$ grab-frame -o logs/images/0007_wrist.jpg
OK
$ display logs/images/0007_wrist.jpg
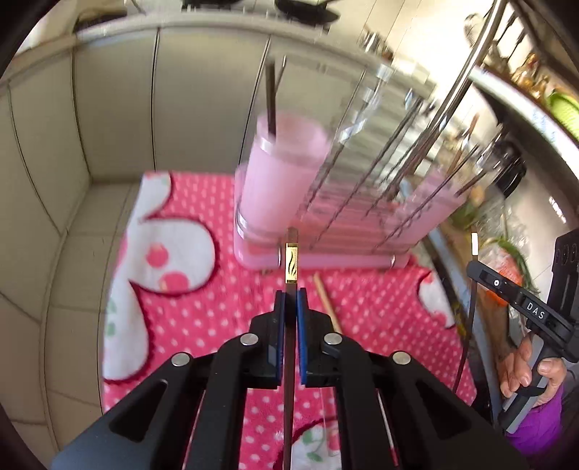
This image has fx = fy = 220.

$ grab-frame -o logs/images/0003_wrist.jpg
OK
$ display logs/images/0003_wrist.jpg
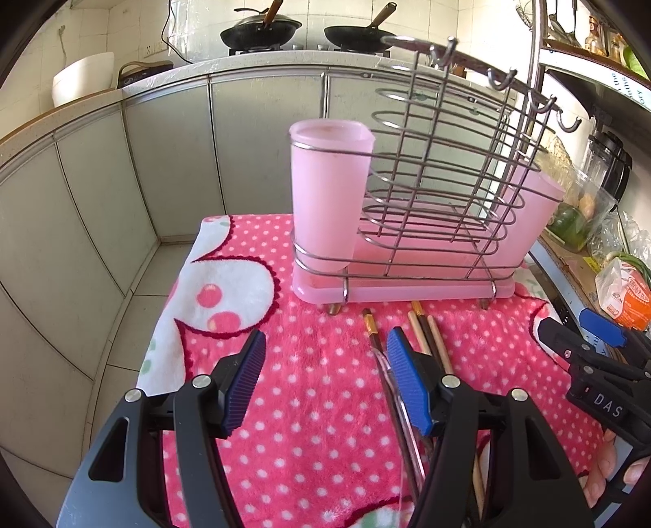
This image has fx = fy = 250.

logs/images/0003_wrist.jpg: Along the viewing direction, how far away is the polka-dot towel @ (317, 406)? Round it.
Around 7 inches.
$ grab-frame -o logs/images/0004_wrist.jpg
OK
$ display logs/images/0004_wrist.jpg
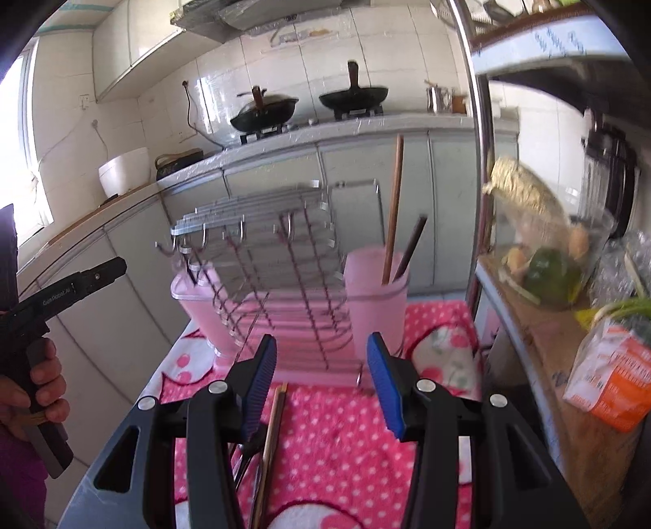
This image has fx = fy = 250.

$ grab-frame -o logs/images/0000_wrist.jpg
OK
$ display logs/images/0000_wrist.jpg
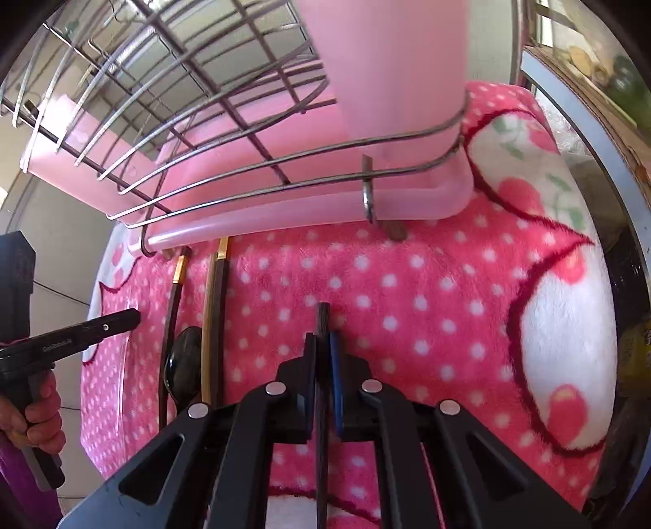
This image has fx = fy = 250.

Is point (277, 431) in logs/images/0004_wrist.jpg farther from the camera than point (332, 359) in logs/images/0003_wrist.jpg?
Yes.
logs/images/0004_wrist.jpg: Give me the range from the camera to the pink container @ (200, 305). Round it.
Around 11 inches.
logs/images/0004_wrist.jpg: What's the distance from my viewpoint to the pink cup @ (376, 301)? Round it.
Around 8 inches.
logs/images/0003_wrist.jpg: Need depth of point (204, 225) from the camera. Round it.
Around 13 inches.
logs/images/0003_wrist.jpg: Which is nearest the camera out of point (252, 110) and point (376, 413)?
Point (376, 413).
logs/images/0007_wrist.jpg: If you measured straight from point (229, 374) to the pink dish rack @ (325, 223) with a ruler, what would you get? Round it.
Around 10 inches.
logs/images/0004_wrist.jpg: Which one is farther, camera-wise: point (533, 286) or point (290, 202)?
Point (533, 286).
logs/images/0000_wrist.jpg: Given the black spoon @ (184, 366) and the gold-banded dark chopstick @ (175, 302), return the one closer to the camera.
The black spoon.
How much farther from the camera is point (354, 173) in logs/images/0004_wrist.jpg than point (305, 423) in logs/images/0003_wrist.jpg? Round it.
26 inches.
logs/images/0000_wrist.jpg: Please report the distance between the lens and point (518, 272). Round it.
Around 4 inches.
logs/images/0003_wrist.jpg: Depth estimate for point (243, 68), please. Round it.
Around 22 inches.
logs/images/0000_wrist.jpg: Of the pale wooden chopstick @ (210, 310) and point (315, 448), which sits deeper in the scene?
The pale wooden chopstick @ (210, 310).
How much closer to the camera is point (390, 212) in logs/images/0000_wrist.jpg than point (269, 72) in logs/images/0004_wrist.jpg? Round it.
37 inches.
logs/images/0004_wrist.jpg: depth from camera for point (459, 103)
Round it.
Around 30 inches.
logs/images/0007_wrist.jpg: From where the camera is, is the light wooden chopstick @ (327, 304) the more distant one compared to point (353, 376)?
Yes.
